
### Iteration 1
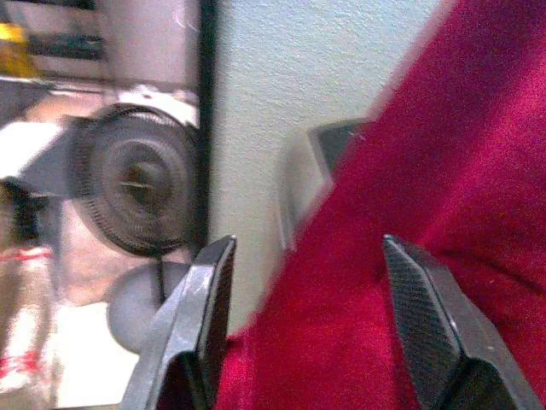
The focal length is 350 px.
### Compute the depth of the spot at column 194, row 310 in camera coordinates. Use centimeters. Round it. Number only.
7

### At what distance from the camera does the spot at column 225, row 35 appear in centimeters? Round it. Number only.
39

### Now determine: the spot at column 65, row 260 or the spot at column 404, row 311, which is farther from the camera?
spot at column 65, row 260


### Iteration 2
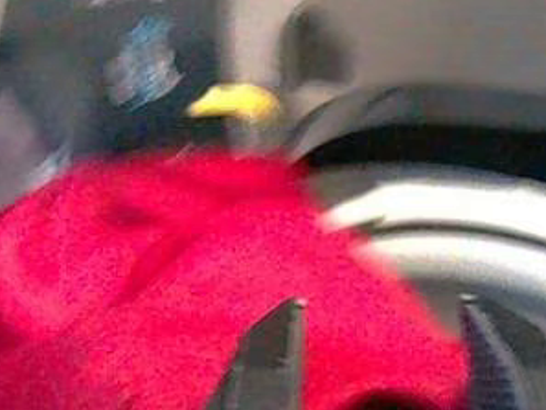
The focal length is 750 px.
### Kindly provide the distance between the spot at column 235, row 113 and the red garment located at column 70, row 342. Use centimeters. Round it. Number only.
13

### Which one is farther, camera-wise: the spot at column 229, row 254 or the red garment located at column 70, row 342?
spot at column 229, row 254

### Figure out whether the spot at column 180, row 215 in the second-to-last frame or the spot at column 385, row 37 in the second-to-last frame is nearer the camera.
spot at column 385, row 37 in the second-to-last frame

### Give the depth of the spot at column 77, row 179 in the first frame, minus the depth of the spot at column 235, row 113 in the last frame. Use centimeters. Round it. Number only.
40

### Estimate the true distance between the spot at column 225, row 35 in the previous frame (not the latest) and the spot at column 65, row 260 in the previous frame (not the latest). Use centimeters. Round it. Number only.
90

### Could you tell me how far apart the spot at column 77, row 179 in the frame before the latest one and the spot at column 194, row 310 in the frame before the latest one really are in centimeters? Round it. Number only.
66

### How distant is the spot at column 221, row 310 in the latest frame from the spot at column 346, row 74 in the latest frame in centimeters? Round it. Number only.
25

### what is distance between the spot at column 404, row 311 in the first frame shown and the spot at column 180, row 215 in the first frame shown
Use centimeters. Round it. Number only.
58

